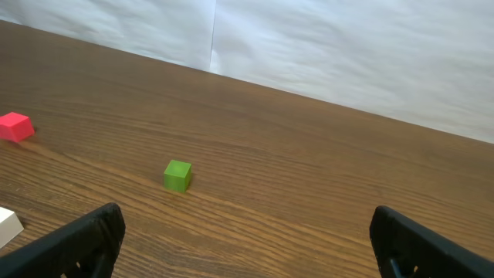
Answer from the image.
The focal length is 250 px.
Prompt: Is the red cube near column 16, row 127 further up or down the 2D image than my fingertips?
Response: Up

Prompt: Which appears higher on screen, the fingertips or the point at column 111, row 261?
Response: The fingertips

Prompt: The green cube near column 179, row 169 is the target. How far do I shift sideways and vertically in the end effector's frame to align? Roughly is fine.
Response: Left by 9 centimetres, then down by 11 centimetres

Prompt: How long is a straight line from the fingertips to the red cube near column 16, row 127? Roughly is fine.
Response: Approximately 38 centimetres

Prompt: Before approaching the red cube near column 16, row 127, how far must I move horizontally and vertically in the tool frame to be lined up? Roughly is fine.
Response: Left by 31 centimetres, then down by 7 centimetres

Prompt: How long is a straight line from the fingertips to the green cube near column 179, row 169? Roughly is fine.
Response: Approximately 23 centimetres

